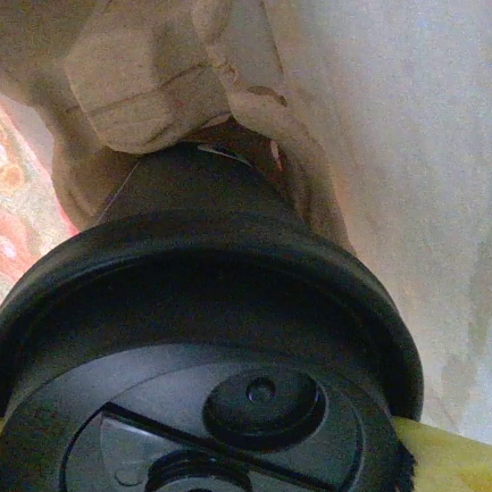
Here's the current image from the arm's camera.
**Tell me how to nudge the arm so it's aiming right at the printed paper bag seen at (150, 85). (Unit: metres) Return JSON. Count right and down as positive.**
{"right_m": -0.013, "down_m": -0.065}

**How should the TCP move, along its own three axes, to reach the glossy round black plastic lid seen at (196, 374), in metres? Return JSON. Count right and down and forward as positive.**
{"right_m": -0.001, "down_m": -0.028, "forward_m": -0.013}

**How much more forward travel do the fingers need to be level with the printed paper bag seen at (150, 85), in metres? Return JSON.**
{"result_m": 0.069}

